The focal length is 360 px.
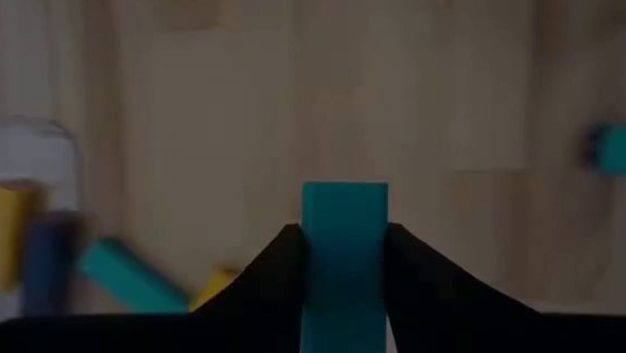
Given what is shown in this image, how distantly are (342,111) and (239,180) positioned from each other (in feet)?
0.254

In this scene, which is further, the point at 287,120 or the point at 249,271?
the point at 287,120

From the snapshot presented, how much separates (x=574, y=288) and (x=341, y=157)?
15.6 centimetres

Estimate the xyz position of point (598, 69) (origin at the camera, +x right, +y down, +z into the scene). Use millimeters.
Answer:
(157, -59, 194)

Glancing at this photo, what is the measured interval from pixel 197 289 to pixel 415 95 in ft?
0.608

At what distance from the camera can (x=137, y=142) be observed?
0.234m

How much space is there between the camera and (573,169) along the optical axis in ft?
0.656

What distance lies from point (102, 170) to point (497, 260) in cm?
25.8

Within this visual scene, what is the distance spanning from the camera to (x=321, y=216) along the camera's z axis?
0.094 m

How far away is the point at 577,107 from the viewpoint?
0.647 ft

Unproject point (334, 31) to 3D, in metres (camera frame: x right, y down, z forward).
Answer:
(0.013, -0.085, 0.212)

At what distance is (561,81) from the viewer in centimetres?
19.7

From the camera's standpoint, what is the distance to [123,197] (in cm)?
23.9

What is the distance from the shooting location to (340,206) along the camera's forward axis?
94 millimetres

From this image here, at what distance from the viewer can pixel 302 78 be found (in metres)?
0.216

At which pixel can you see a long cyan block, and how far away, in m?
[344, 270], 0.092 m

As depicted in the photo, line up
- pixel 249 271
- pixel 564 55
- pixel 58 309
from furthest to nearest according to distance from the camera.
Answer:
pixel 58 309
pixel 564 55
pixel 249 271

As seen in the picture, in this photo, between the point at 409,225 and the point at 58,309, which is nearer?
the point at 409,225
